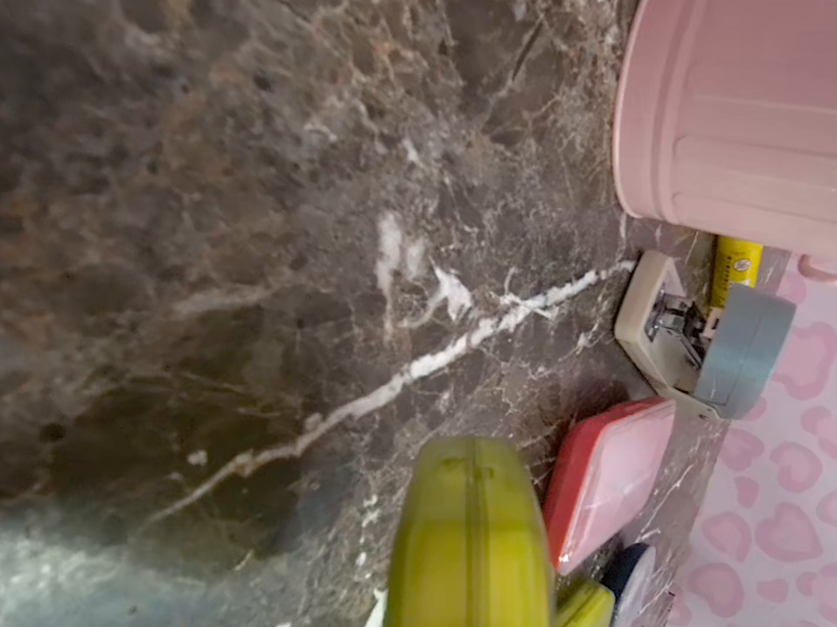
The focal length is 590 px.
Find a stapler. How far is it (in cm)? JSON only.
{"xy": [712, 373], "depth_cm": 25.8}
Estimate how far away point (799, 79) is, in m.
0.16
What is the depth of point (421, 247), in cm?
13.8
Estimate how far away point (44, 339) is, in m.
0.08
